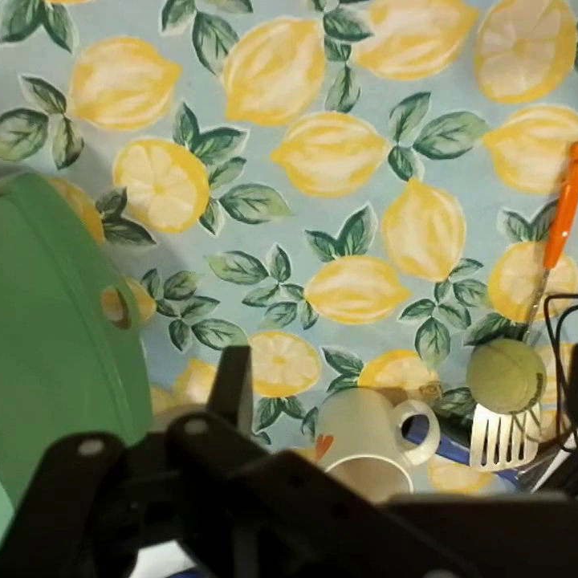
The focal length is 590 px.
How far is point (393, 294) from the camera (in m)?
0.519
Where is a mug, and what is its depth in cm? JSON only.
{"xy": [360, 430], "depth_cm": 50.5}
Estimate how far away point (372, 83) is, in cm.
44.2
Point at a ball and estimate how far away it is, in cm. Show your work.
Location: (506, 375)
Endpoints: (498, 412), (514, 339)
Apparent size = √((514 − 498)² + (412 − 339)²) = 75 px
Real size ≈ 6.3 cm
Distance = focal length × real size / apparent size = 590 × 6.3 / 75 = 49.6 cm
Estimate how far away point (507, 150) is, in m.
0.462
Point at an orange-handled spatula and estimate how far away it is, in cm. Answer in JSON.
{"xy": [564, 205], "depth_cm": 46.9}
